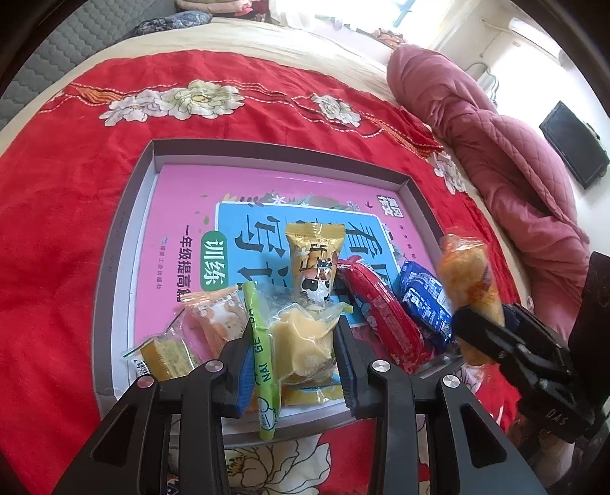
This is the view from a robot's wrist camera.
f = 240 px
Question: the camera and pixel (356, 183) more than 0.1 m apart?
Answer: yes

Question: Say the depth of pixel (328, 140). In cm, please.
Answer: ~28.1 cm

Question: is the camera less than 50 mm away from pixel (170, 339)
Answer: no

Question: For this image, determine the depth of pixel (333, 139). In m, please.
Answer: ~0.286 m

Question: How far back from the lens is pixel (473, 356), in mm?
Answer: ~104 mm

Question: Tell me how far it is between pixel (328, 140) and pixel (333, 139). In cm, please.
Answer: ~1.1 cm

